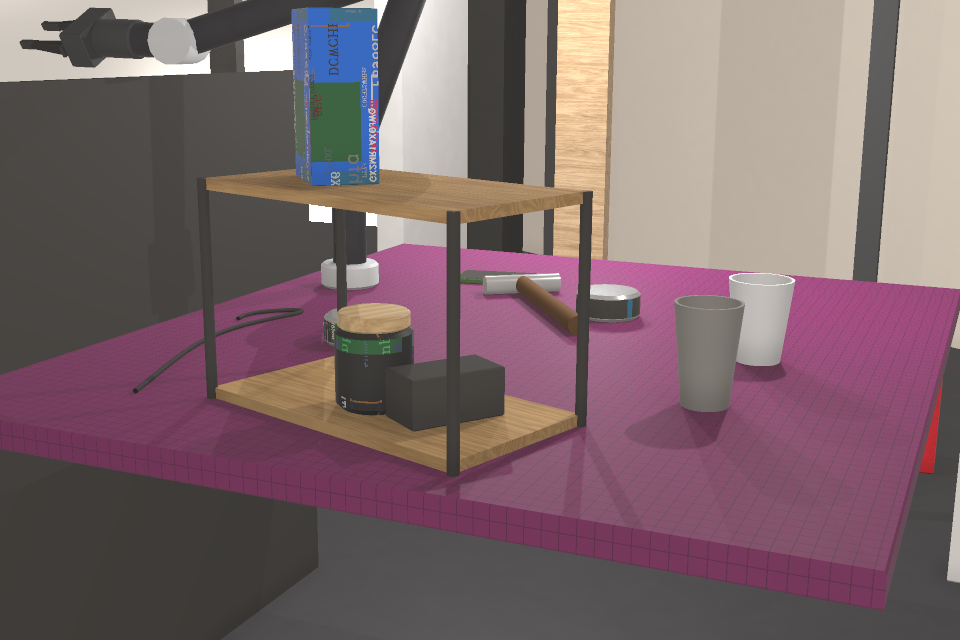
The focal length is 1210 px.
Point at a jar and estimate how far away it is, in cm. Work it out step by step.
Pixel: (369, 353)
Edge pixels: (374, 303), (374, 414)
Span in pixels = 414 − 303 = 111 px
Physical span ≈ 10.7 cm
Depth = focal length × physical span ÷ span in pixels = 1210 × 10.7 ÷ 111 = 116.6 cm
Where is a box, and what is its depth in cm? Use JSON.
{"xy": [336, 95], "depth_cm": 112.0}
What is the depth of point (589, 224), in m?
1.111
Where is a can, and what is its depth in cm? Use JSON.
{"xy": [613, 303], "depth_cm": 156.9}
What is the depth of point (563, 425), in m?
1.139
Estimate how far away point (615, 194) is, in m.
5.386
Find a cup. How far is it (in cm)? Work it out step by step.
Pixel: (707, 349)
Edge pixels: (709, 295), (709, 411)
Span in pixels = 411 − 295 = 116 px
Physical span ≈ 12.0 cm
Depth = focal length × physical span ÷ span in pixels = 1210 × 12.0 ÷ 116 = 125.2 cm
